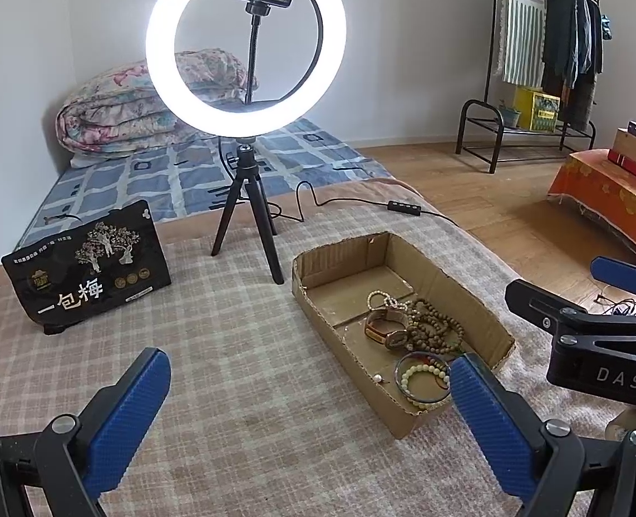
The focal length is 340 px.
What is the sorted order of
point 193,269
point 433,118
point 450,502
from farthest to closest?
point 433,118, point 193,269, point 450,502

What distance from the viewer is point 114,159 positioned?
1031 millimetres

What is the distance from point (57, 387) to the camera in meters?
0.323

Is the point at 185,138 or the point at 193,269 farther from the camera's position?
the point at 185,138

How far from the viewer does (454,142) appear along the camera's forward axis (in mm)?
2232

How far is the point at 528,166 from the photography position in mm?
1977

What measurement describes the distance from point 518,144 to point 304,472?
2.786 meters

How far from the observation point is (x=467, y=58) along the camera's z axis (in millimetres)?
1886

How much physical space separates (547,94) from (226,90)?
211.7cm

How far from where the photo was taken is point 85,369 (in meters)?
0.354

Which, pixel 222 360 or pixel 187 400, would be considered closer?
pixel 187 400

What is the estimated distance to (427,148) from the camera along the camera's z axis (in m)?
2.082

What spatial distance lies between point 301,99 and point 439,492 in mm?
491

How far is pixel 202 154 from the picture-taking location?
102.2 cm

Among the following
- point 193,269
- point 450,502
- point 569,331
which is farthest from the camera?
point 193,269

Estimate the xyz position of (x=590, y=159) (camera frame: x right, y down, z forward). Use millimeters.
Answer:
(1430, -510, 1315)

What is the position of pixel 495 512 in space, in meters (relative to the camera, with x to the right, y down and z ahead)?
(0.176, 0.248, 0.232)

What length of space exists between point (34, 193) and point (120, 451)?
3.543 ft

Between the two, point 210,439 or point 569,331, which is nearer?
point 569,331

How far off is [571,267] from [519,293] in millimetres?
1294

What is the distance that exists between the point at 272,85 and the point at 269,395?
1630 mm

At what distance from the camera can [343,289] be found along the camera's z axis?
1.604ft

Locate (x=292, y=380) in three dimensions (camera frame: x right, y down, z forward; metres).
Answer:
(-0.028, 0.138, 0.372)
